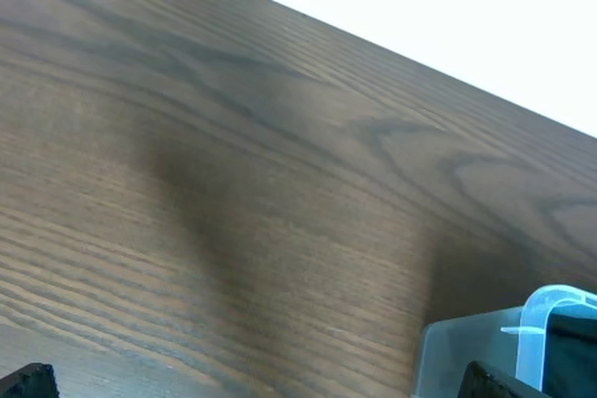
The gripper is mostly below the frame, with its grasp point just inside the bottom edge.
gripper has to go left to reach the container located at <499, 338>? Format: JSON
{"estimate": false}

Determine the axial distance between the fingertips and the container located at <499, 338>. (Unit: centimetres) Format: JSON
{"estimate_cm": 13.5}

